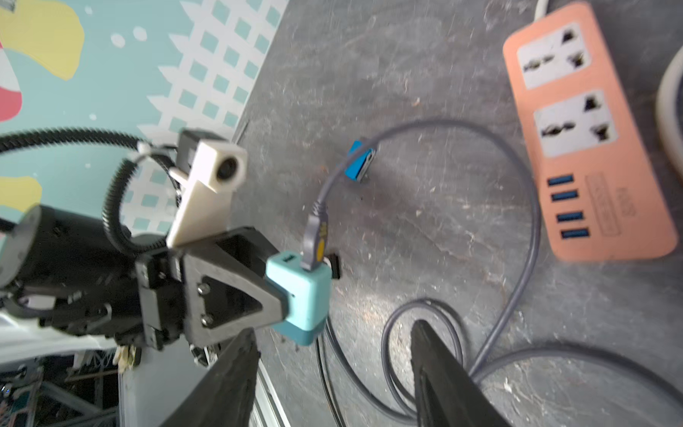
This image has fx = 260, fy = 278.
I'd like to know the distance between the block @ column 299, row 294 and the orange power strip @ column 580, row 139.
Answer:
197 mm
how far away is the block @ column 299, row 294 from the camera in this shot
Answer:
157 mm
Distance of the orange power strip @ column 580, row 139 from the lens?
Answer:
166 mm
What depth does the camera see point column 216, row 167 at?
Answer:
180 mm
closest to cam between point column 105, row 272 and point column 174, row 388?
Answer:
point column 105, row 272
